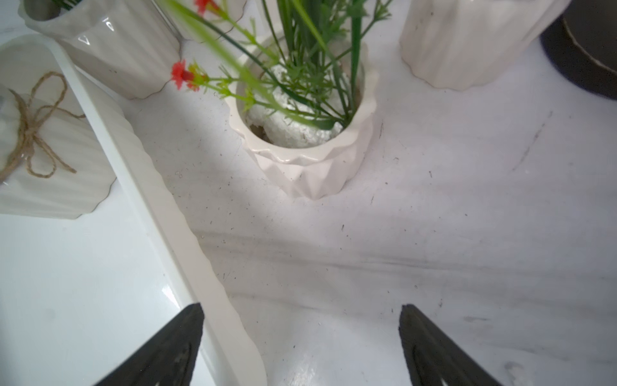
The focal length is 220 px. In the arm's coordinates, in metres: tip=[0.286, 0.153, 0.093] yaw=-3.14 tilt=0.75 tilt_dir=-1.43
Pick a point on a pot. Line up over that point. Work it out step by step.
Pot: at (311, 172)
Spot straight below the gripper: (312, 291)
Gap right in the image: about 0.004 m
Gap up in the image: about 0.067 m
Image right, in the arm's axes = (cos(yaw), sin(yaw)) = (cos(-3.14), sin(-3.14)) = (-1.000, -0.002)
Image up, in the arm's axes = (-sin(yaw), cos(yaw)) = (0.002, -1.000)
Move = gap right * image right + gap up * image up = 0.004 * (-1.000, -0.002) + 0.067 * (0.002, -1.000) = (-0.004, -0.067) m
Target = tip + move = (0.286, 0.153) + (-0.004, -0.067) = (0.282, 0.086) m
Length of the move = sqrt((-0.004)^2 + (-0.067)^2) = 0.067 m
Lined up already (within 0.02 m)? 0.067 >= 0.02, so no
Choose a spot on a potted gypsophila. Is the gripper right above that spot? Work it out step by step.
Potted gypsophila: at (313, 126)
Spot straight below the gripper: (312, 291)
Gap right in the image: about 0.006 m
Gap up in the image: about 0.089 m
Image right, in the arm's axes = (cos(yaw), sin(yaw)) = (cos(-3.14), sin(-3.14)) = (-1.000, -0.002)
Image up, in the arm's axes = (-sin(yaw), cos(yaw)) = (0.002, -1.000)
Move = gap right * image right + gap up * image up = 0.006 * (-1.000, -0.002) + 0.089 * (0.002, -1.000) = (-0.006, -0.089) m
Target = tip + move = (0.286, 0.153) + (-0.006, -0.089) = (0.280, 0.064) m
Length of the move = sqrt((-0.006)^2 + (-0.089)^2) = 0.089 m
Lined up (within 0.02 m)? 0.089 >= 0.02, so no
